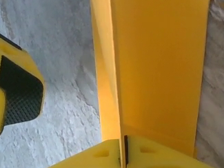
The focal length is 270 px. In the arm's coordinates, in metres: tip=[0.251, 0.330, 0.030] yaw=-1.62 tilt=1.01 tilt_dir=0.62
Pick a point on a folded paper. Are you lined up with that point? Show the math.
Folded paper: at (154, 22)
Spot straight below the gripper: (151, 148)
Gap right in the image ≈ 0.010 m
Gap up in the image ≈ 0.048 m
Image right, in the arm's axes = (cos(yaw), sin(yaw)) = (cos(-1.62), sin(-1.62)) = (-0.049, -0.999)
Image up, in the arm's axes = (-sin(yaw), cos(yaw)) = (0.999, -0.049)
Move = gap right · image right + gap up · image up = 0.010 · (-0.049, -0.999) + 0.048 · (0.999, -0.049) = (0.047, -0.012) m
New position = tip + move = (0.251, 0.330) + (0.047, -0.012) = (0.298, 0.318) m
Length of the move = √(0.047² + (-0.012)²) = 0.049 m
Lined up (within 0.02 m)? 0.049 ≥ 0.02, so no
